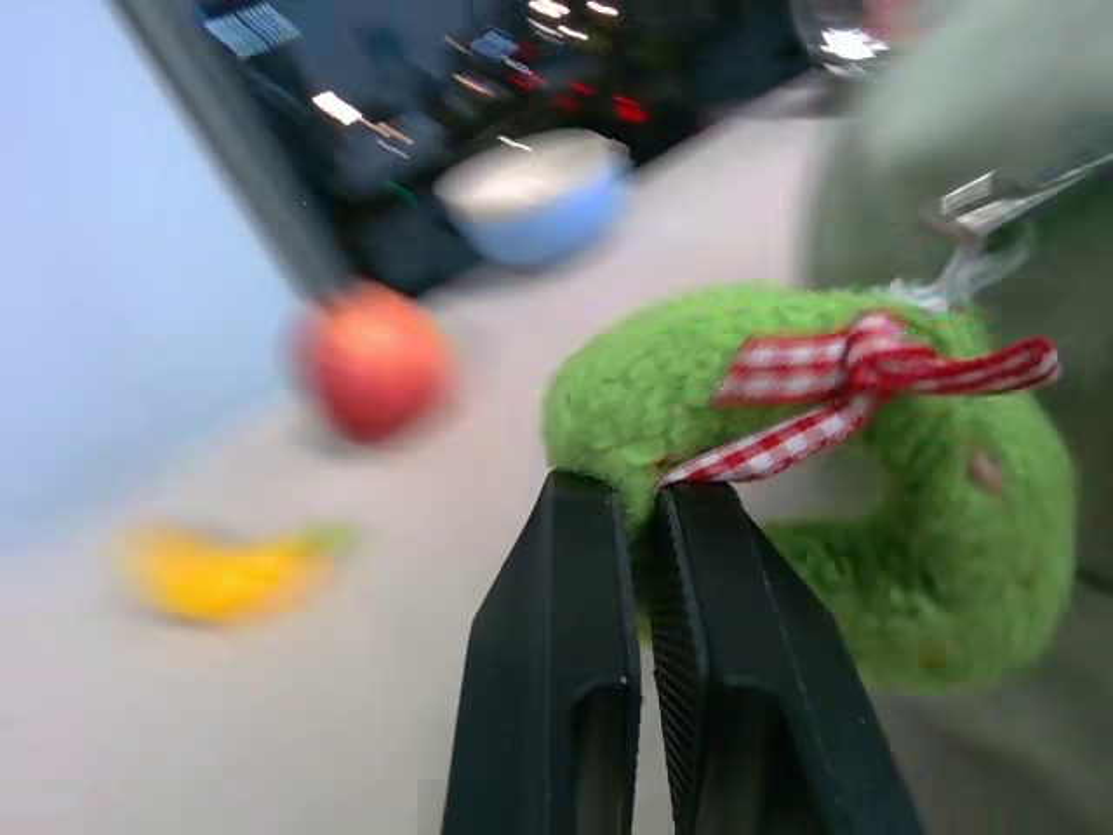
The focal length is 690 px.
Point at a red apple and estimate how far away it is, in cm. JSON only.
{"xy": [376, 360], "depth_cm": 38.7}
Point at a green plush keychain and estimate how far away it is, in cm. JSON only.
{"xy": [720, 383], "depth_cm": 8.1}
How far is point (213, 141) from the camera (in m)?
0.693
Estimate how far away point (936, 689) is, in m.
0.084
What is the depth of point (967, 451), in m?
0.078
